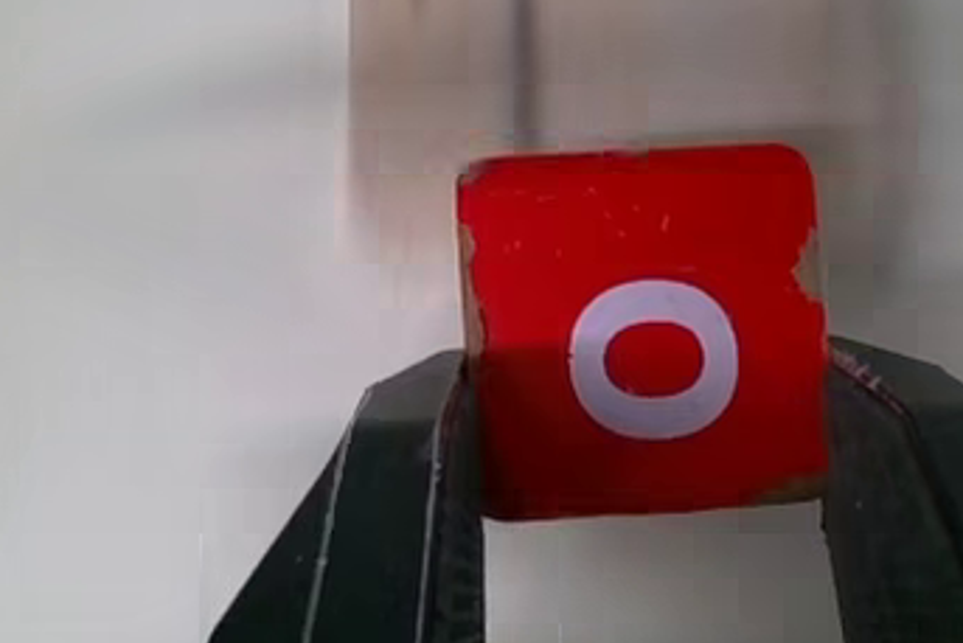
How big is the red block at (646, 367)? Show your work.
Actual size ≈ 3.1 cm
Endpoints: (635, 154), (654, 510)
Size in pixels = √((654 - 635)² + (510 - 154)²) = 357 px
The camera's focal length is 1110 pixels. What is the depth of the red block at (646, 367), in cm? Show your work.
Depth = focal length · actual size / size in pixels = 1110 · 3.1 / 357 = 9.6 cm
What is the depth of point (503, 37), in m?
0.14
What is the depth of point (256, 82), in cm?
14.1
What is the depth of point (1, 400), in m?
0.13
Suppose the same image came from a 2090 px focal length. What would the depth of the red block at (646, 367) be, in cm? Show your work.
Depth = focal length · actual size / size in pixels = 2090 · 3.1 / 357 = 18.1 cm
